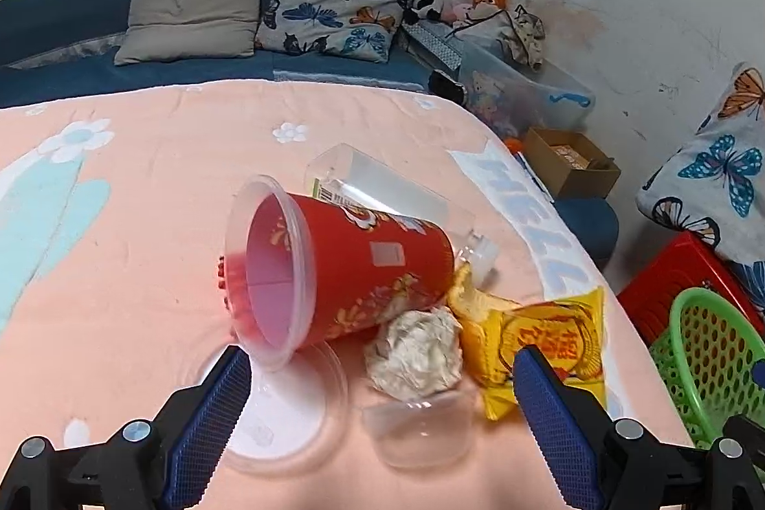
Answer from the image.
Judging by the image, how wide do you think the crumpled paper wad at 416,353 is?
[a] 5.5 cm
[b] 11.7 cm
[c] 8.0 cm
a
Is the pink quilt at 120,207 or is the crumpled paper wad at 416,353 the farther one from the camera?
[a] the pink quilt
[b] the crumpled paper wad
a
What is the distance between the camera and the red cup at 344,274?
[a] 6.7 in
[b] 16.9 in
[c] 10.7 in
a
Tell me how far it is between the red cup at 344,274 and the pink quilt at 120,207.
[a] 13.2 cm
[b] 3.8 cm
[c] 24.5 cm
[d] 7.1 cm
c
